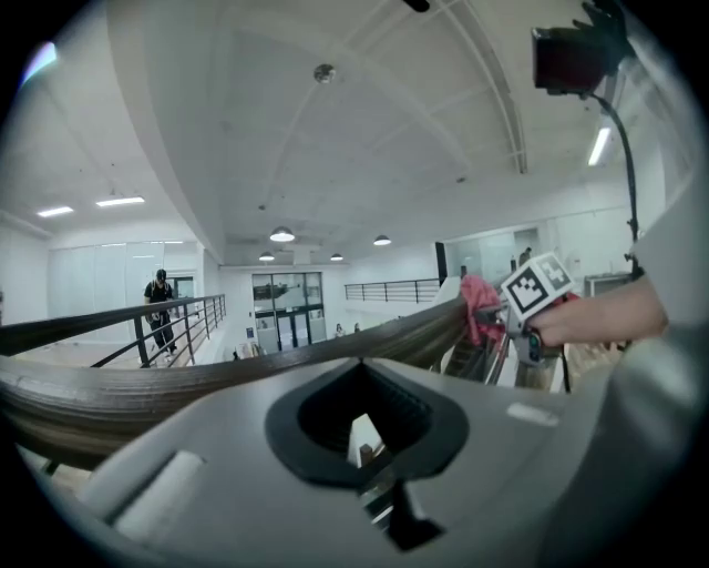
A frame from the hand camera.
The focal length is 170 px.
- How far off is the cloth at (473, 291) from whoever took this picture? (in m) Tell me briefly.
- Estimated at 0.31 m.
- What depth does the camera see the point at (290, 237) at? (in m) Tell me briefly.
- 3.31 m or so.
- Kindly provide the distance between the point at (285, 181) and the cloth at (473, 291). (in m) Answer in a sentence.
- The distance is about 4.25 m.
